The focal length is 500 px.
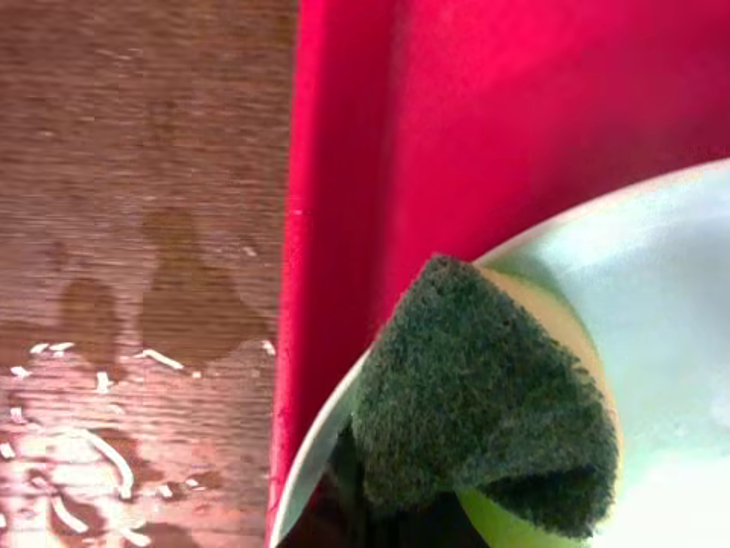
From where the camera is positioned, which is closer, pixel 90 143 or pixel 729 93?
pixel 729 93

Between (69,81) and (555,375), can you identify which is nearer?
(555,375)

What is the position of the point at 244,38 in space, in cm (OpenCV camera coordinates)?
(-2.4, -4.7, 10.1)

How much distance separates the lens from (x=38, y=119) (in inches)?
4.39

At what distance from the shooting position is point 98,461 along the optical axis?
0.407ft

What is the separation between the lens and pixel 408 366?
6.9 centimetres

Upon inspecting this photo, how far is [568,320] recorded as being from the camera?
8.7 cm

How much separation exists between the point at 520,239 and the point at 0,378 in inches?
5.02

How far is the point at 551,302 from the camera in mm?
87

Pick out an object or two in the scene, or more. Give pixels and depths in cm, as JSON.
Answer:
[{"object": "folded sponge", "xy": [485, 398], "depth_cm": 7.1}]

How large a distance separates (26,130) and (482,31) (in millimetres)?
100

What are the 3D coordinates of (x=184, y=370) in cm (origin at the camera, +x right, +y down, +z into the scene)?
(-4.1, 2.2, 11.6)

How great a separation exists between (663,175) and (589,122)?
0.65 inches

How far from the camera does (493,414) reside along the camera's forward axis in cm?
7.2

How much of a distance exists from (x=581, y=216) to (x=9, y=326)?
13.1cm

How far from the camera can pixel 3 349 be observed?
123 mm

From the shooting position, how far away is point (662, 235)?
0.085 m

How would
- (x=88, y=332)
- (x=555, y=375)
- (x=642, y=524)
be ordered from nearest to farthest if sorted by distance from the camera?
(x=555, y=375) < (x=642, y=524) < (x=88, y=332)
